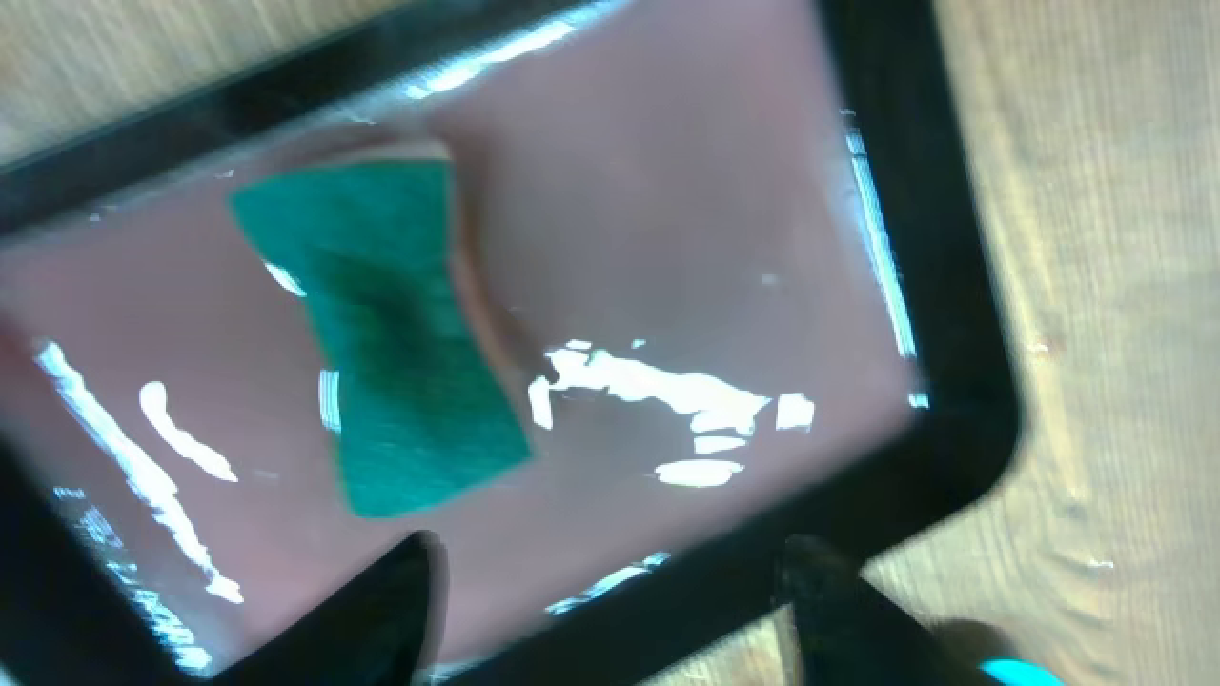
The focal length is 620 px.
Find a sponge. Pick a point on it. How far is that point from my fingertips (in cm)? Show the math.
Where the fingertips would meet: pixel (605, 563), depth ~ 9.5 cm
Sponge: pixel (345, 221), depth ~ 14.2 cm
Forward = object depth - fingertip depth = 14.2 - 9.5 = 4.7 cm
Right of the fingertips ~ -6.0 cm
Down from the fingertips ~ -6.2 cm
Total distance = sqrt(forward**2 + right**2 + down**2) = sqrt(4.7**2 + (-6.0)**2 + (-6.2)**2) = 9.8 cm
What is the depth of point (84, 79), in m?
0.151
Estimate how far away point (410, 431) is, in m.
0.156
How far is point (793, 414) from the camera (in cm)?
21.1
